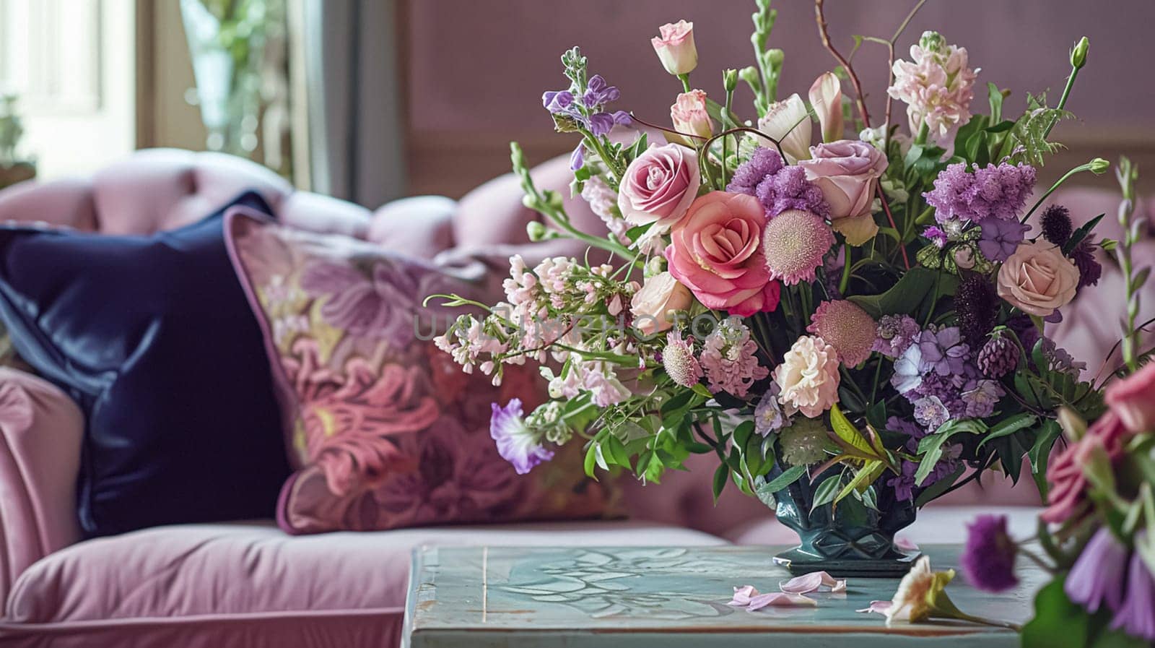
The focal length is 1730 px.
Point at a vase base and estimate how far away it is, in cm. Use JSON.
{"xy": [848, 564], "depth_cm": 139.2}
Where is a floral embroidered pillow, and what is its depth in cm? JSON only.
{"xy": [382, 393], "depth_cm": 202.1}
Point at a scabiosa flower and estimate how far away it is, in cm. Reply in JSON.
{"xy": [981, 192], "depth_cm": 124.6}
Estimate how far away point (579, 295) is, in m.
1.329
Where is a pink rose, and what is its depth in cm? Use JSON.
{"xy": [723, 254], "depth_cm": 125.7}
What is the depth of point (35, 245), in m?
2.113
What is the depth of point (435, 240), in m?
2.370
